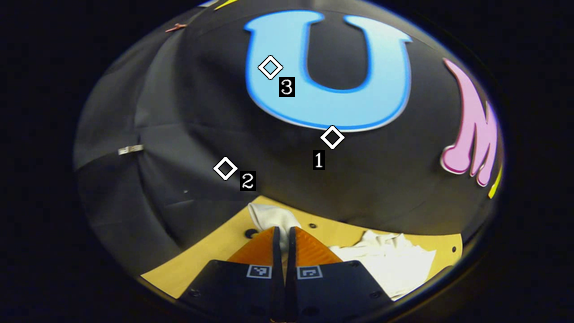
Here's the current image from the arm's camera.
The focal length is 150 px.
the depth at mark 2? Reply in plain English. Approximately 473 millimetres.
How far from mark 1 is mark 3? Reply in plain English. My estimate is 202 millimetres.
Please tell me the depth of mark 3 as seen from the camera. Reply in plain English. Around 222 millimetres.
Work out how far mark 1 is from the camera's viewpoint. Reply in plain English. Around 261 millimetres.
